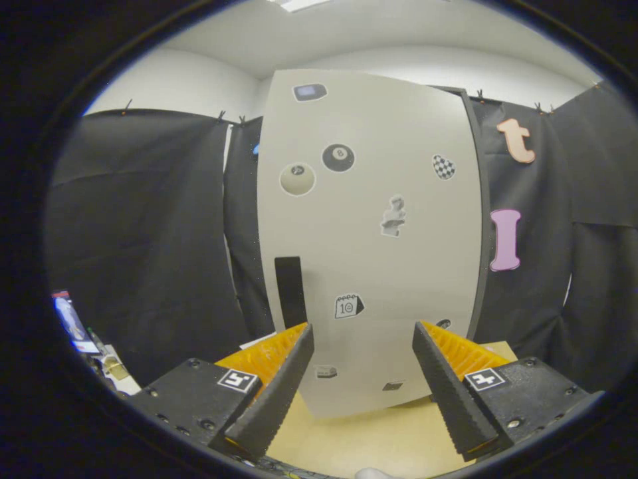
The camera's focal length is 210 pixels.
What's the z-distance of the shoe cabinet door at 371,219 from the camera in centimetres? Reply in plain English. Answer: About 27.7 cm.
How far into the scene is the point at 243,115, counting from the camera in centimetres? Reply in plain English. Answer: That's 116.3 cm.
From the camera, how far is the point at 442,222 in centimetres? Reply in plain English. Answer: Approximately 28.7 cm.
